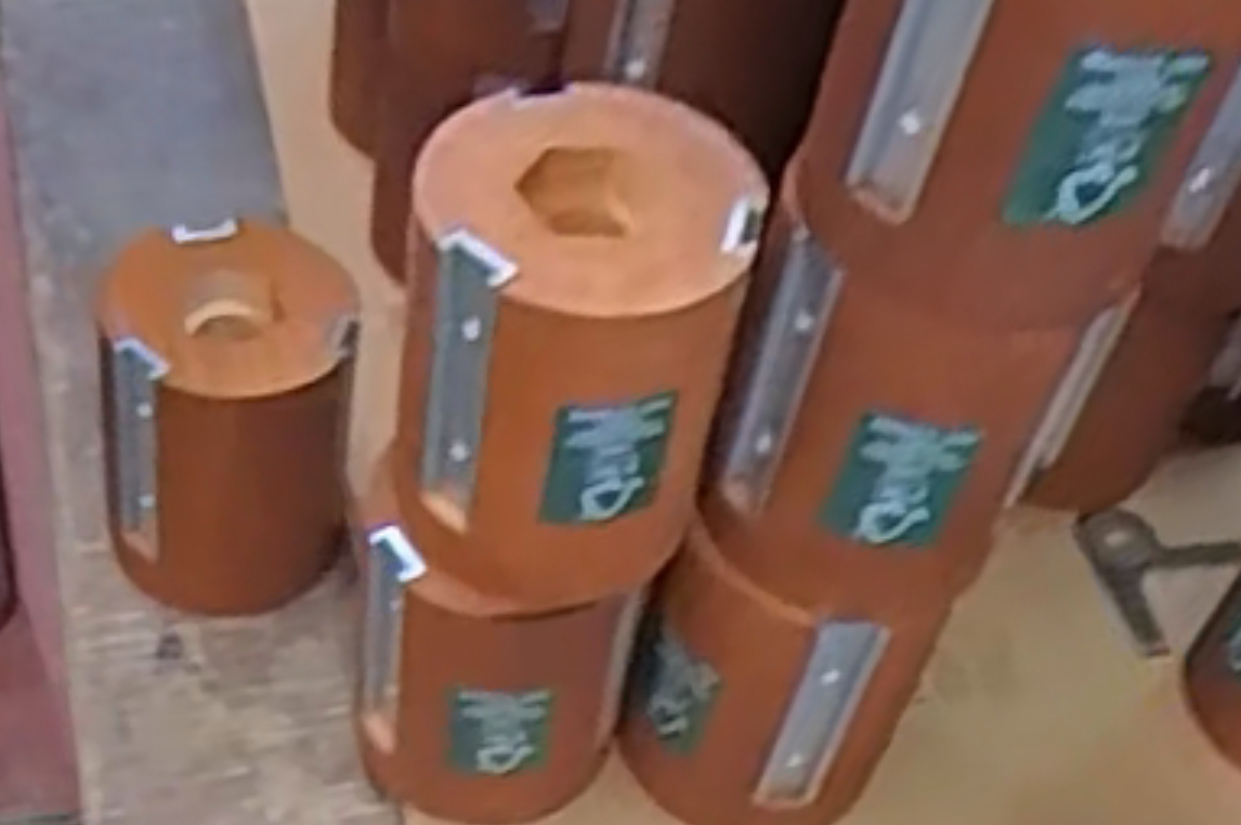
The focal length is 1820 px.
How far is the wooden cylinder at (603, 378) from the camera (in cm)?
44.6
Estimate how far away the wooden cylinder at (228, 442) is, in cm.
58.2
